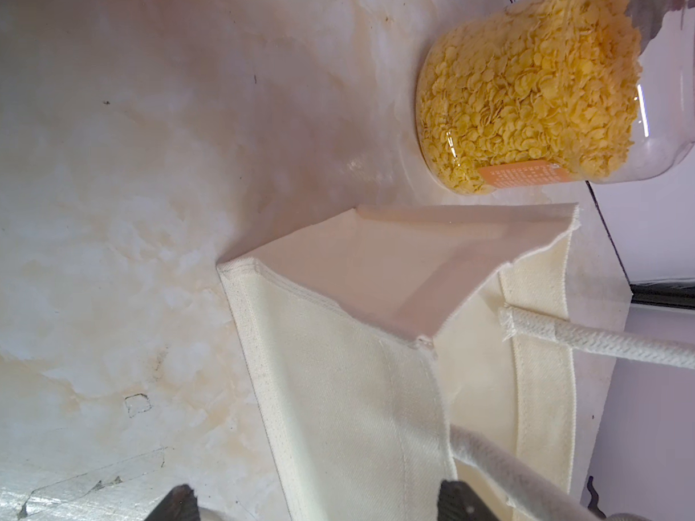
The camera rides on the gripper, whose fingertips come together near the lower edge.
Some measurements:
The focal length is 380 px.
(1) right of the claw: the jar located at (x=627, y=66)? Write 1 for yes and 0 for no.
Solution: 1
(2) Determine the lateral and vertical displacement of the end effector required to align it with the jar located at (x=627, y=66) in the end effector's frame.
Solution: 18.7 centimetres to the right; 9.9 centimetres up
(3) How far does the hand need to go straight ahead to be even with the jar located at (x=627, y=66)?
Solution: 19.7 centimetres
